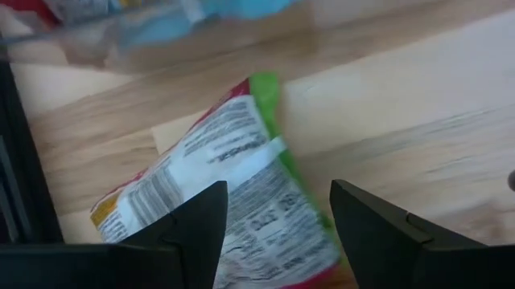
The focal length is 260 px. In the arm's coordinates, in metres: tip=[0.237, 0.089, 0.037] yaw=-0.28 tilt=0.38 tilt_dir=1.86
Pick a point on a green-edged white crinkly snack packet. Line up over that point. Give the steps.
Green-edged white crinkly snack packet: pixel (234, 201)
Going straight down, the gripper lands at: (285, 188)
Gap right in the picture ≈ -0.022 m
Gap up in the picture ≈ -0.006 m
Picture right, in the arm's axes = (cos(yaw), sin(yaw)) = (cos(-0.28), sin(-0.28)) = (0.961, -0.276)
Picture up, in the arm's axes = (-sin(yaw), cos(yaw)) = (0.276, 0.961)
Move = gap right · picture right + gap up · picture up = -0.022 · (0.961, -0.276) + (-0.006) · (0.276, 0.961) = (-0.023, 0.000) m
New position = tip + move = (0.237, 0.089) + (-0.023, 0.000) = (0.214, 0.089) m
Length of the move = √((-0.023)² + 0.000²) = 0.023 m
Lined up already (within 0.02 m)? 0.023 ≥ 0.02, so no
